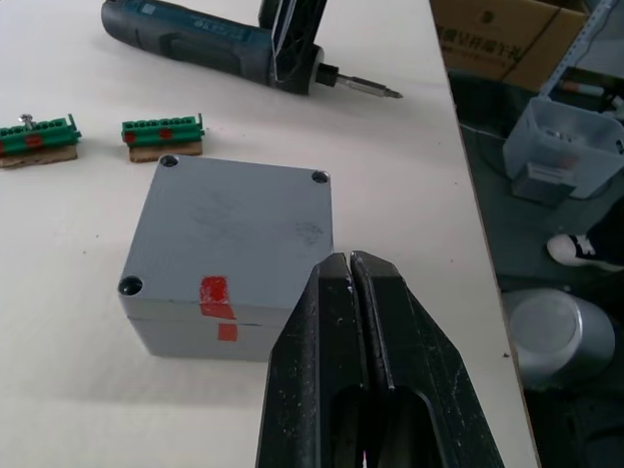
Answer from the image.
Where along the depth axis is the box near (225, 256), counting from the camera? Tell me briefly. About 148 millimetres from the camera.
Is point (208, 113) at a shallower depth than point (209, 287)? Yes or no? no
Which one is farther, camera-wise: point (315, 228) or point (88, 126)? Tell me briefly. point (88, 126)
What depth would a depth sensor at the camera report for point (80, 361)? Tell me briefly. I'd estimate 173 millimetres.
